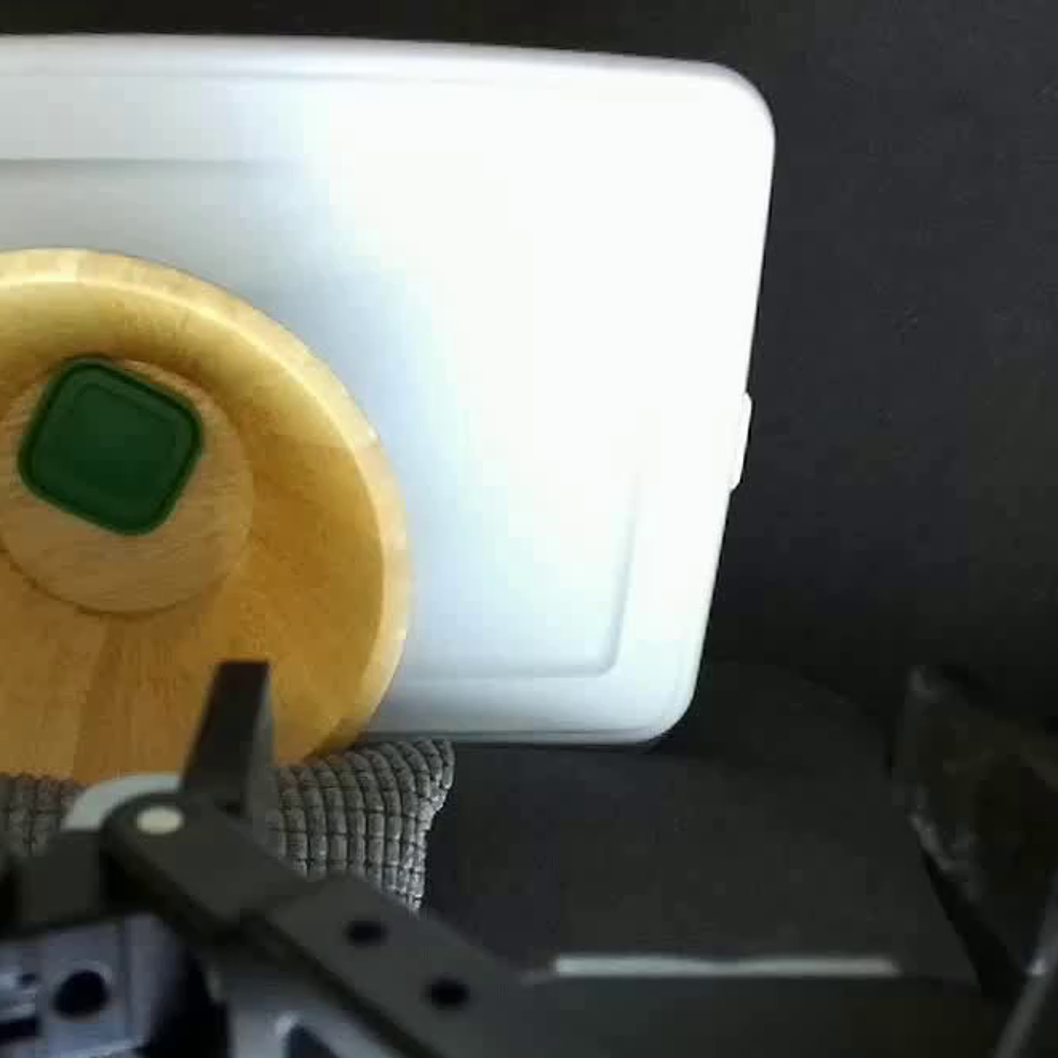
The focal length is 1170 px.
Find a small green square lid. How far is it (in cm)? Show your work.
Pixel: (109, 445)
Edge pixels: (37, 414), (185, 482)
Size in the image = sqrt((185 - 37)^2 + (482 - 414)^2) = 163 px
Actual size ≈ 9.0 cm
Distance from the camera = focal length * actual size / size in the image = 1170 * 9.0 / 163 = 64.6 cm
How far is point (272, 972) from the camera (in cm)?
9.0
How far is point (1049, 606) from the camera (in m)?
0.90
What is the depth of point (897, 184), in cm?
77.0
